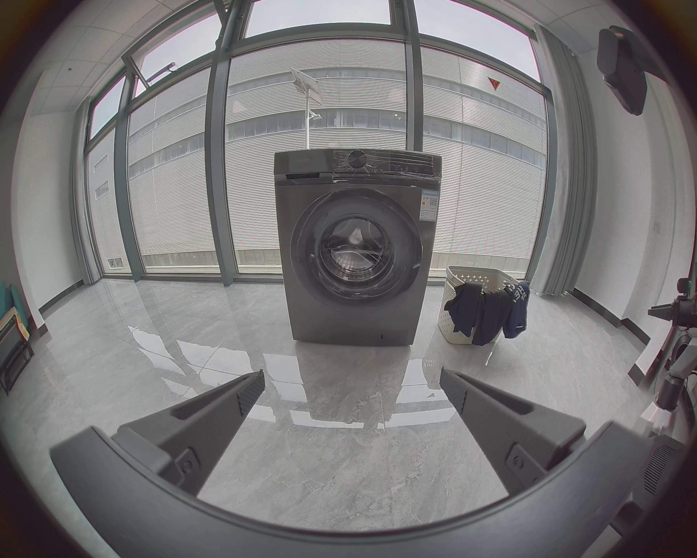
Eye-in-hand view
[INFO] distant one of the spot at pixel (216, 141), the spot at pixel (465, 247): The spot at pixel (465, 247)
[INFO] distant one of the spot at pixel (516, 228), the spot at pixel (444, 154): The spot at pixel (516, 228)
[INFO] depth at the spot at pixel (471, 190): 127 cm
[INFO] camera range to the spot at pixel (185, 286): 145 cm
[INFO] the spot at pixel (241, 197) range from camera: 132 cm
